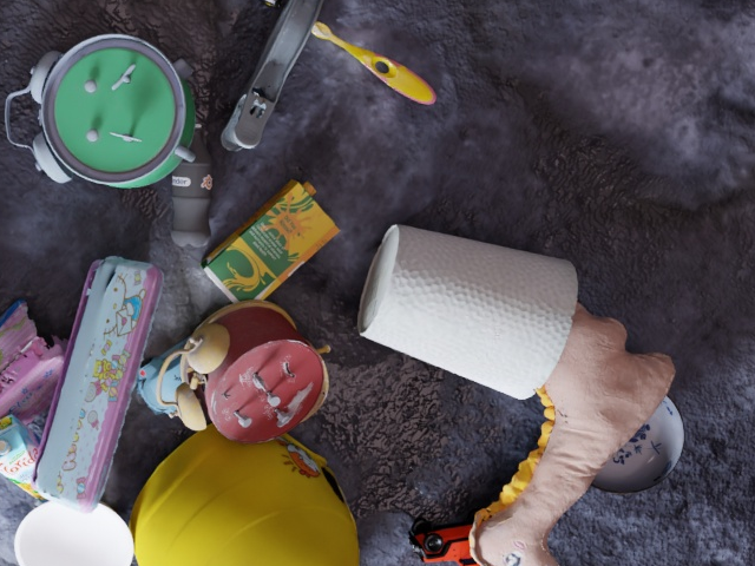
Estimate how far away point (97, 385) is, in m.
0.897
